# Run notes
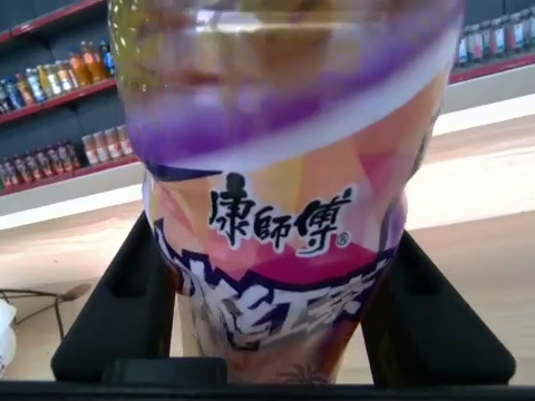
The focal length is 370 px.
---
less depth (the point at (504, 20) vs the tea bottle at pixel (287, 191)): the tea bottle at pixel (287, 191)
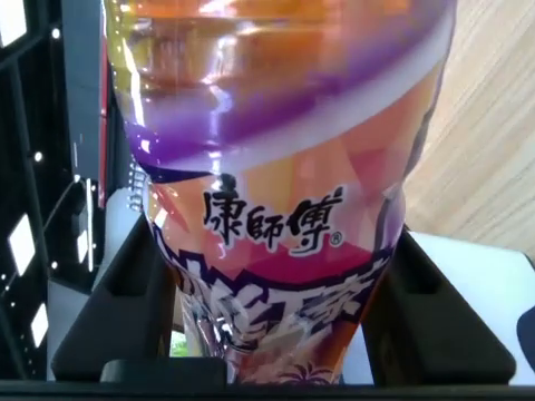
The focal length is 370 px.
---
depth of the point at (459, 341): 7.2 centimeters
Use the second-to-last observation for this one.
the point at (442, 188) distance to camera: 48.4 centimeters
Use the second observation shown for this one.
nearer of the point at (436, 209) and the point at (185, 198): the point at (185, 198)
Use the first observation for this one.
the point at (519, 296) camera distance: 37.2 centimeters
